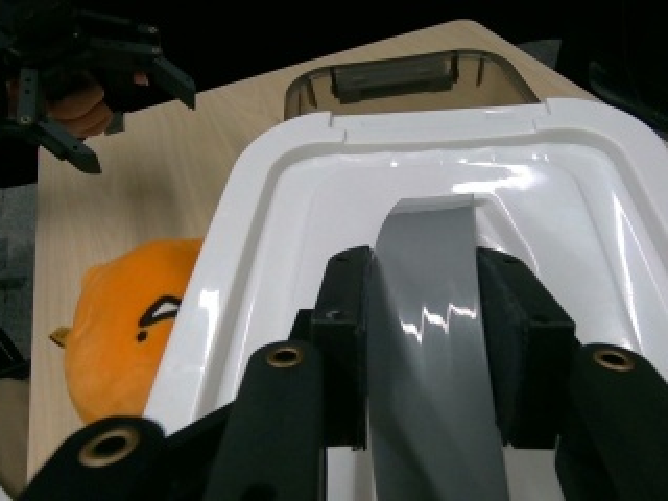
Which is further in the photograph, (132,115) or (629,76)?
(629,76)

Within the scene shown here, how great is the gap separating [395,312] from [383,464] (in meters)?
0.028

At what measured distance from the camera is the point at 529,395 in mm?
72

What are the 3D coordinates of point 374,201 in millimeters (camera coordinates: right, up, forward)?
(16, 19, 173)

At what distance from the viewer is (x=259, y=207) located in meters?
0.174

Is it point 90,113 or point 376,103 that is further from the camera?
point 90,113

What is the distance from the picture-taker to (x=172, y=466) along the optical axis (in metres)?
0.064

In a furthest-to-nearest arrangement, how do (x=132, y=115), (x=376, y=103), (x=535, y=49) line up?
(x=535, y=49) > (x=132, y=115) > (x=376, y=103)

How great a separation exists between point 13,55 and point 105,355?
0.773 feet

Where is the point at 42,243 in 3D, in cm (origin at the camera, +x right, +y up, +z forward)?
(-27.1, 0.7, 44.9)

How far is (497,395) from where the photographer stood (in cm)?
8.0

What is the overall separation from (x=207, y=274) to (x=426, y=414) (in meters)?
0.095

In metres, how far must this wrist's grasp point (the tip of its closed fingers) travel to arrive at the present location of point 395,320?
0.025

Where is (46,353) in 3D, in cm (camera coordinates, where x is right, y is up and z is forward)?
(-21.7, -7.9, 36.5)

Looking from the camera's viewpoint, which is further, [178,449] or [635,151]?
[635,151]

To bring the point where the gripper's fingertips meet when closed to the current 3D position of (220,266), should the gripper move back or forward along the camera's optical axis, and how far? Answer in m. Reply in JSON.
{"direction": "forward", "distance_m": 0.043}

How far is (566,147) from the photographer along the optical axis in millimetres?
180

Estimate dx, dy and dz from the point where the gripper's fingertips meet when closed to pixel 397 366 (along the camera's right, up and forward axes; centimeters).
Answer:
(-0.8, -1.3, -2.7)

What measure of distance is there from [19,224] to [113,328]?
5.191ft

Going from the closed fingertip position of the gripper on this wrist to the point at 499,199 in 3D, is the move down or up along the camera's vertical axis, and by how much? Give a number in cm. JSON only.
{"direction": "up", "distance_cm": 2.8}

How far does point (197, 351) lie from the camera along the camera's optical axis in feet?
0.410

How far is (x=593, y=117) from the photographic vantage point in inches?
7.13

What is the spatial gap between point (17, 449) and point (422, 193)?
42.5cm

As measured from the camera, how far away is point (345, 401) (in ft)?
0.254

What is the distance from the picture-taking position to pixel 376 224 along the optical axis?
0.165 metres

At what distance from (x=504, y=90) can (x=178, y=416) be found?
0.303 m

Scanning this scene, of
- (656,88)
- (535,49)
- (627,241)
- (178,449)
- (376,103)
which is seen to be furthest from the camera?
(535,49)
